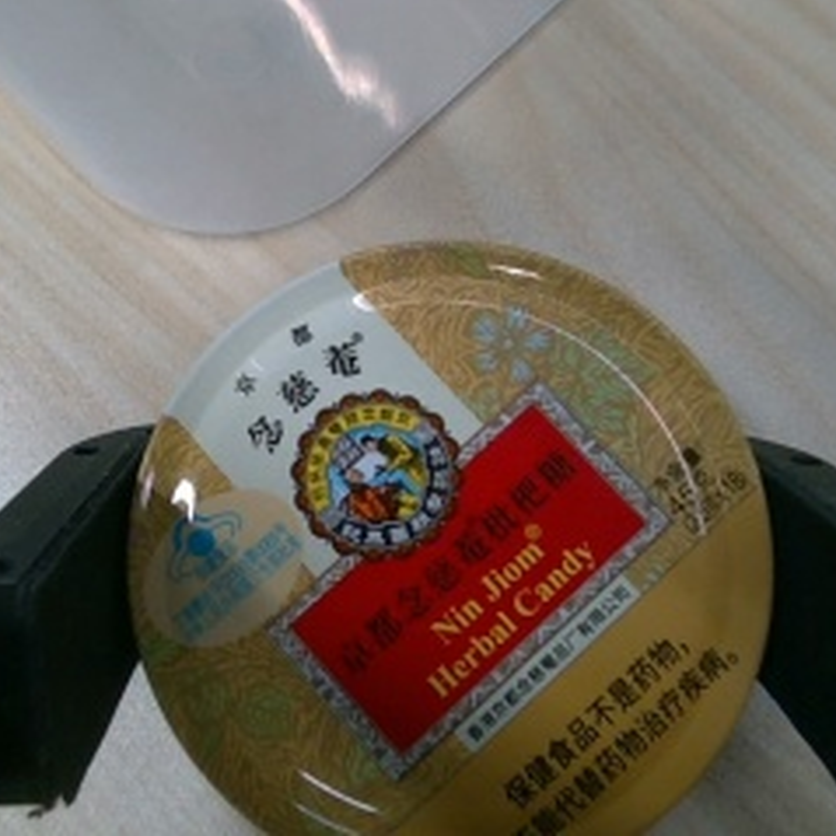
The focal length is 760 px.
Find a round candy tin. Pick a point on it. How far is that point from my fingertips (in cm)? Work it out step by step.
Where the fingertips would meet: at (415, 460), depth ≈ 11.2 cm
Round candy tin: at (452, 522), depth ≈ 7.1 cm
Ahead = object depth - fingertip depth = 7.1 - 11.2 = -4.1 cm
Right of the fingertips ≈ 0.0 cm
Down from the fingertips ≈ 0.3 cm
Distance = sqrt(ahead^2 + right^2 + down^2) = sqrt((-4.1)^2 + 0.0^2 + 0.3^2) = 4.1 cm
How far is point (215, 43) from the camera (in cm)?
11.4
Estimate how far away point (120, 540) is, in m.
0.079
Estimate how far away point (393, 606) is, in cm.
7.1
